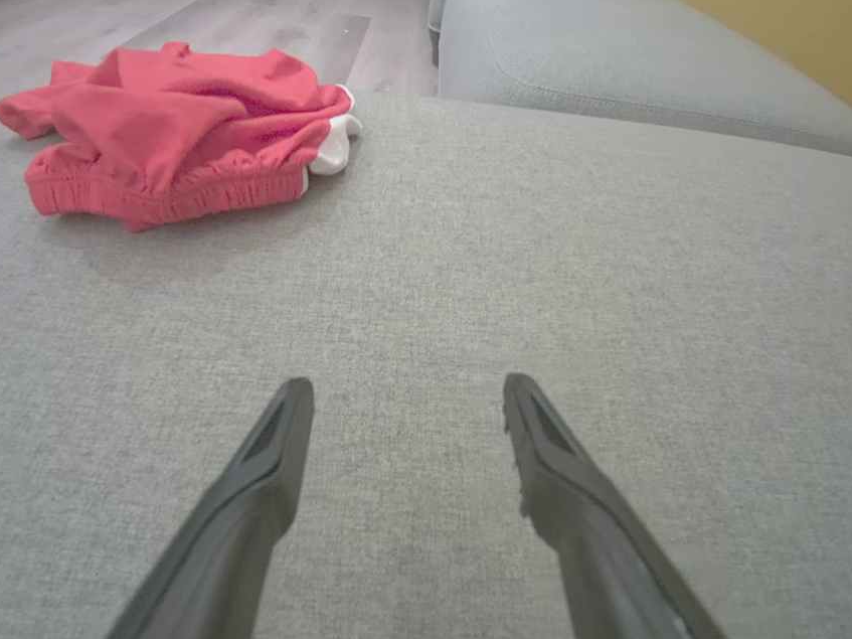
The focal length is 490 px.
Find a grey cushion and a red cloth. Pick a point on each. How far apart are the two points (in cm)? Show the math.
Grey cushion: at (27, 363), depth ≈ 17.5 cm
Red cloth: at (192, 129), depth ≈ 19.7 cm
Difference in the image plane ≈ 10.7 cm
Depth difference = 19.7 − 17.5 = 2.2 cm
Total distance = √(difference in the image plane² + depth difference²) = √(10.7² + 2.2²) = 10.9 cm
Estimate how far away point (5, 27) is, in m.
1.59
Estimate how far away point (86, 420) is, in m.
0.16
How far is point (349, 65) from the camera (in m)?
1.62
